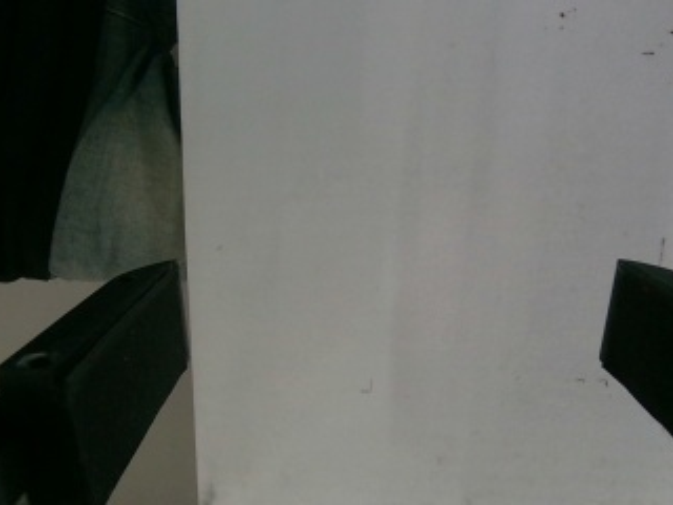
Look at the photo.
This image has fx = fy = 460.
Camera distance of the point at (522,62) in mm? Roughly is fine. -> roughly 208 mm
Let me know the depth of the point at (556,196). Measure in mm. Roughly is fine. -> roughly 213 mm
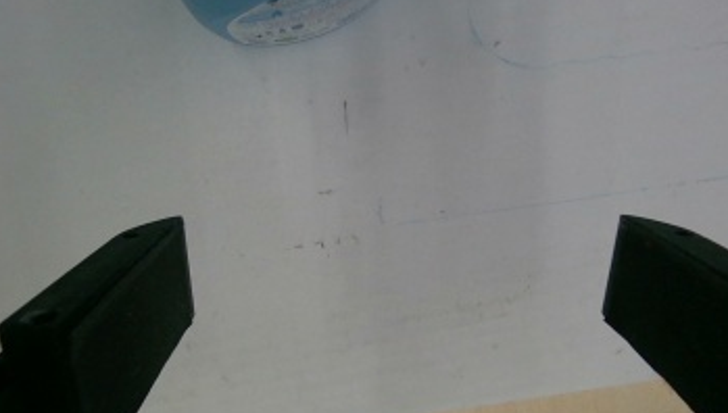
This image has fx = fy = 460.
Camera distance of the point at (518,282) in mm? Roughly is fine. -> roughly 257 mm
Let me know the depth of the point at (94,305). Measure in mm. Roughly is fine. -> roughly 64 mm
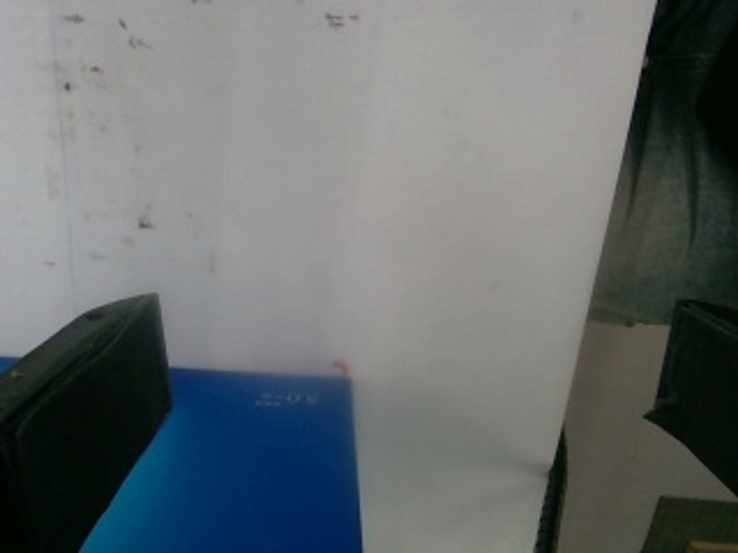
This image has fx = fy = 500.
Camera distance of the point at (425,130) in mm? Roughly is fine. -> roughly 266 mm
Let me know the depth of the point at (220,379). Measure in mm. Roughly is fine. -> roughly 285 mm
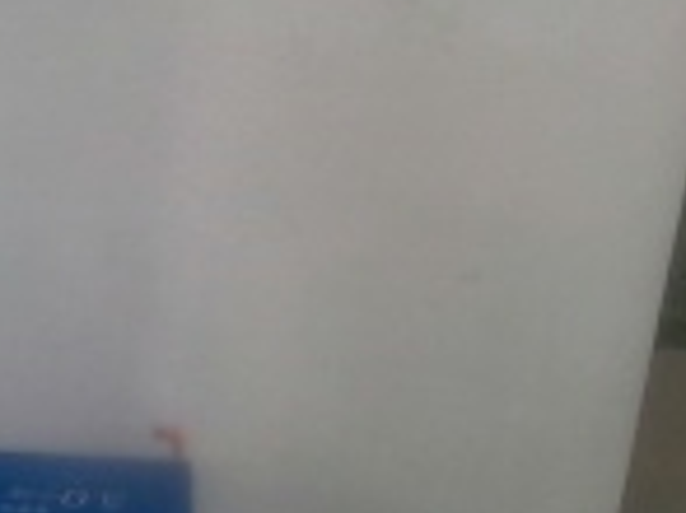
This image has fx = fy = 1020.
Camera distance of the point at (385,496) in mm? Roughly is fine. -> roughly 322 mm
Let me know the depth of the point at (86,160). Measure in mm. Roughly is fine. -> roughly 278 mm
